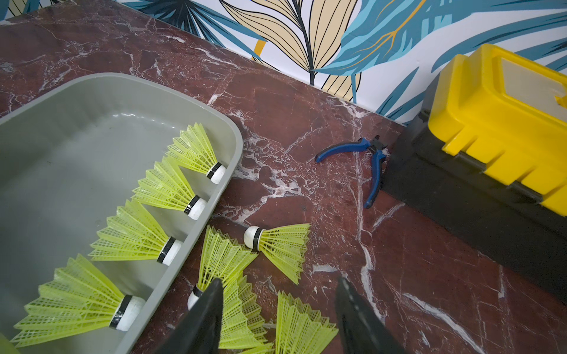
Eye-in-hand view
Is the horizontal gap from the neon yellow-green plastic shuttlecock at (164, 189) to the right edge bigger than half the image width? yes
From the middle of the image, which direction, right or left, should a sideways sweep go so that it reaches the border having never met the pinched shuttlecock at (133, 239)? right
